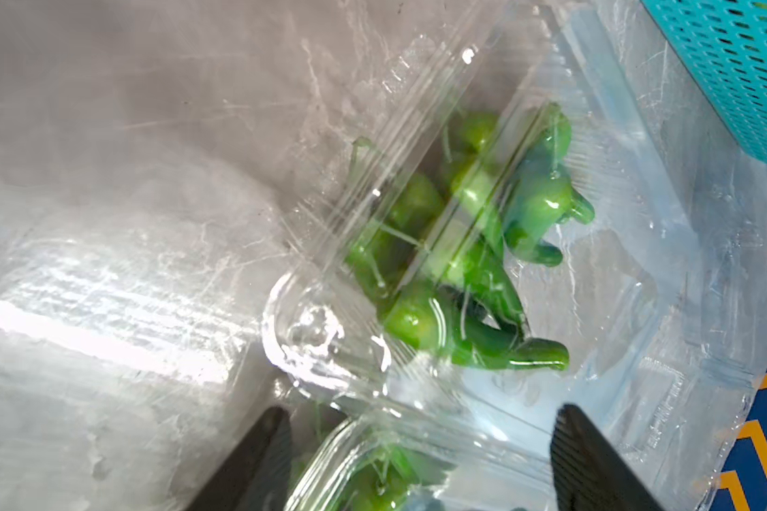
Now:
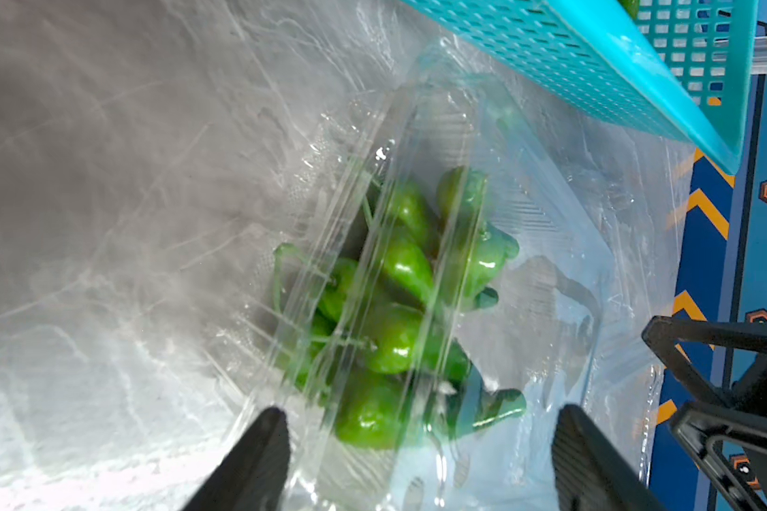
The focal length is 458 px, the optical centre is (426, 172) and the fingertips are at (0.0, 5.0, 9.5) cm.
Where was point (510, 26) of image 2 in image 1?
[735, 44]
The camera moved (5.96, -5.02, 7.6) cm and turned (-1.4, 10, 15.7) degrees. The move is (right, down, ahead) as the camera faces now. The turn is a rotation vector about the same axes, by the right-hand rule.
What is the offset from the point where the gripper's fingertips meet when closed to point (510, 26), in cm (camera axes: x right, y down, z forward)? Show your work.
Match in image 1: (735, 44)
Lens distortion: small
Corrected for the turn = (735, 44) rotated by (1.4, -10, -15.7) degrees = (591, -19)
Shift in x = 591 − 510 = 81 px
Pixels from centre = 591 − 426 = 165 px
Depth = (focal length × move right − pixels from centre × move ahead) / shift = (458 × 5.96 − 165 × 7.6) / 81 = (2729.68 − 1254) / 81 = 1475.68 / 81 = 18.2 cm
Right of the camera ≈ 3.3 cm
Down from the camera ≈ -5.5 cm
From the fingertips = (right, down, depth) − fingertips = (3.3, -5.5, 18.2) − (0.0, 5.0, 9.5) = (3.3, -10.5, 8.7) cm
Between the fingers? no
